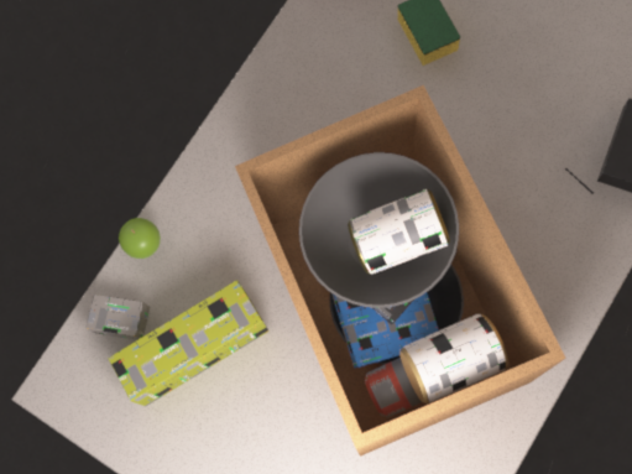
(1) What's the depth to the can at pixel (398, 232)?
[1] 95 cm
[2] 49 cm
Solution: 1
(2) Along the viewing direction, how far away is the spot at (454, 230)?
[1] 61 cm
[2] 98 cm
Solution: 2
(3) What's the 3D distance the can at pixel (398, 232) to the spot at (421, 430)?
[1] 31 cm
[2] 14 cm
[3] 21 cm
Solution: 1
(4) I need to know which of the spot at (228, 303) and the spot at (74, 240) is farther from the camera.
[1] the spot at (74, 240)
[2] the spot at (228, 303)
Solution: 1
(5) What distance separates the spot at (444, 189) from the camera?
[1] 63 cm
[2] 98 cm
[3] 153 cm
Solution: 2
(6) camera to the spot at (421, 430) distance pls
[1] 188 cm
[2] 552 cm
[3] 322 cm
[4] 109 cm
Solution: 4
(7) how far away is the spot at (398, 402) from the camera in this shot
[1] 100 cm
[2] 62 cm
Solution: 1
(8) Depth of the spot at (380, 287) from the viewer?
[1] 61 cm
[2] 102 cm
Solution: 2
